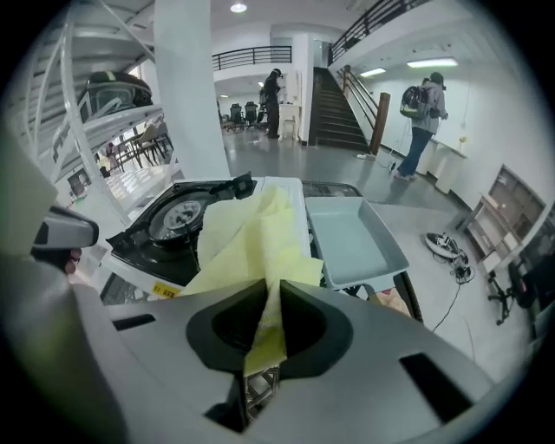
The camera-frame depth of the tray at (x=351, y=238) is 0.25 metres.
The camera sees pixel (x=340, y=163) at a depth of 1.84 metres.
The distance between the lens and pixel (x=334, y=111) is 2.46 metres.
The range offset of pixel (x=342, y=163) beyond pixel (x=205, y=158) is 1.14 metres.
